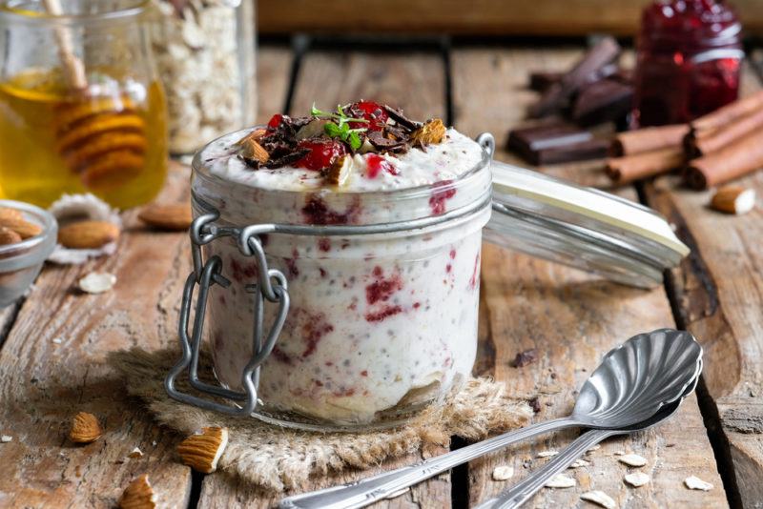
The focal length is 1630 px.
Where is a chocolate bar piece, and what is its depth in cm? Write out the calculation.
Pixel: (555, 144)
Edges: (507, 142), (608, 147)
Size in pixels = sqrt((608 - 507)**2 + (147 - 142)**2) = 101 px
Actual size ~ 4.8 cm
Distance = focal length * actual size / size in pixels = 1630 * 4.8 / 101 = 77.5 cm
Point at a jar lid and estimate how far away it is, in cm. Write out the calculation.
Pixel: (581, 228)
Edges: (493, 197), (680, 260)
Size in pixels = sqrt((680 - 493)**2 + (260 - 197)**2) = 197 px
Actual size ~ 7.1 cm
Distance = focal length * actual size / size in pixels = 1630 * 7.1 / 197 = 58.7 cm
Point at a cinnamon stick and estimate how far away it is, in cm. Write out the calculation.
Pixel: (644, 165)
Edges: (607, 173), (684, 155)
Size in pixels = sqrt((684 - 607)**2 + (173 - 155)**2) = 79 px
Actual size ~ 3.6 cm
Distance = focal length * actual size / size in pixels = 1630 * 3.6 / 79 = 74.3 cm
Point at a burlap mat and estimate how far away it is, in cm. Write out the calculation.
Pixel: (315, 448)
Edges: (129, 391), (521, 425)
Size in pixels = sqrt((521 - 129)**2 + (425 - 391)**2) = 393 px
Actual size ~ 12.1 cm
Distance = focal length * actual size / size in pixels = 1630 * 12.1 / 393 = 50.2 cm
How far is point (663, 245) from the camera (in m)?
0.597
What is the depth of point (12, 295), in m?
0.599
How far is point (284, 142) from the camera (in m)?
0.501
